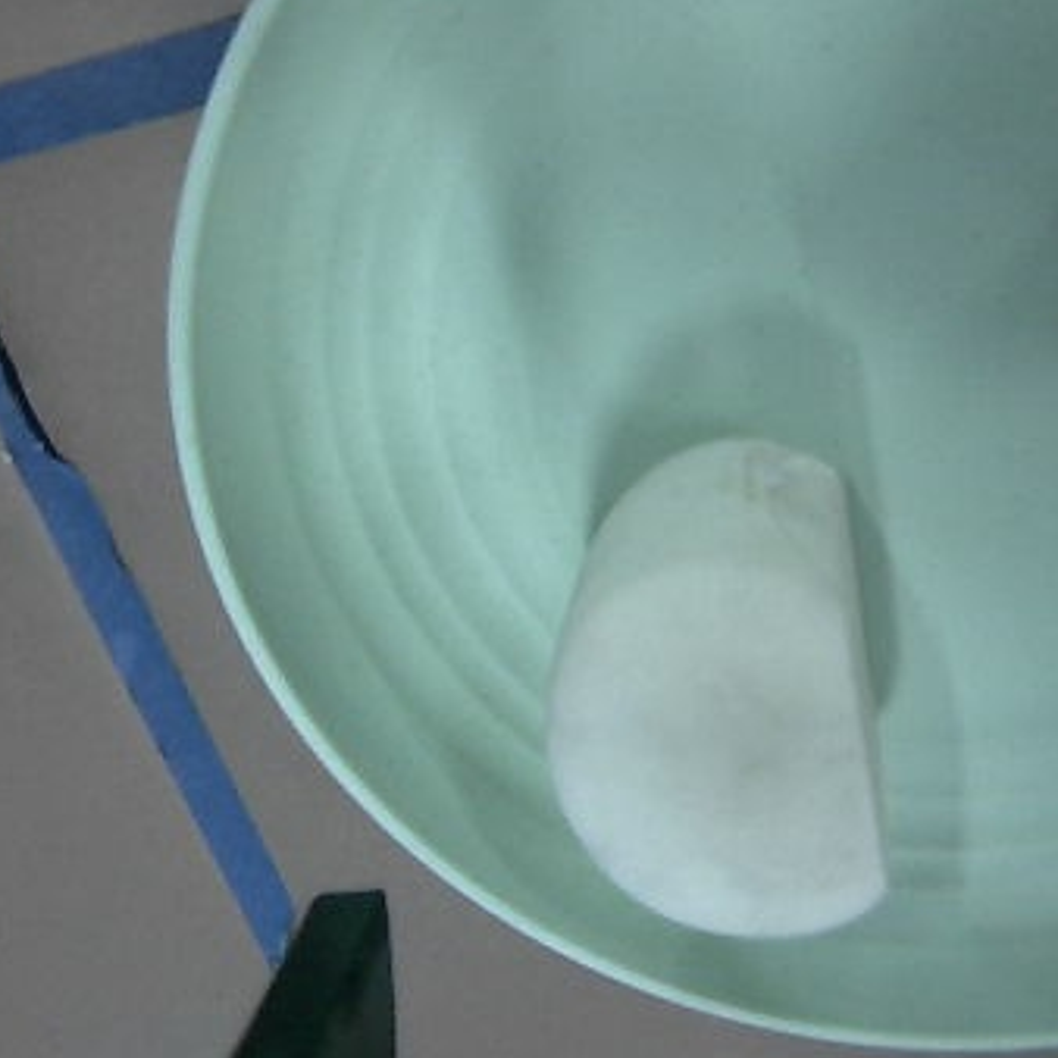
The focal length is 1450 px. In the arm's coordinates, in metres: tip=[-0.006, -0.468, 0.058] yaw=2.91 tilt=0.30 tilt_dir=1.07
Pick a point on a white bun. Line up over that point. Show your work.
White bun: pixel (721, 690)
Spot straight below the gripper: (787, 800)
Error right in the image ~ -0.009 m
Error up in the image ~ 0.015 m
Image right, in the arm's axes = (cos(yaw), sin(yaw)) = (cos(2.91), sin(2.91)) = (-0.973, 0.230)
Image up, in the arm's axes = (-sin(yaw), cos(yaw)) = (-0.230, -0.973)
Move = error right * image right + error up * image up = -0.009 * (-0.973, 0.230) + 0.015 * (-0.230, -0.973) = (0.005, -0.017) m
New position = tip + move = (-0.006, -0.468) + (0.005, -0.017) = (-0.001, -0.485) m
Length of the move = sqrt(0.005**2 + (-0.017)**2) = 0.018 m
Lined up before moving (within 0.02 m)? 0.018 < 0.02, so yes
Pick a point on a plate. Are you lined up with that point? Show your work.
Plate: pixel (605, 39)
Spot straight below the gripper: (787, 800)
Error right in the image ~ -0.024 m
Error up in the image ~ 0.089 m
Image right, in the arm's axes = (cos(yaw), sin(yaw)) = (cos(2.91), sin(2.91)) = (-0.973, 0.230)
Image up, in the arm's axes = (-sin(yaw), cos(yaw)) = (-0.230, -0.973)
Move = error right * image right + error up * image up = -0.024 * (-0.973, 0.230) + 0.089 * (-0.230, -0.973) = (0.003, -0.092) m
New position = tip + move = (-0.006, -0.468) + (0.003, -0.092) = (-0.003, -0.560) m
Length of the move = sqrt(0.003**2 + (-0.092)**2) = 0.092 m
Lined up (within 0.02 m)? 0.092 >= 0.02, so no
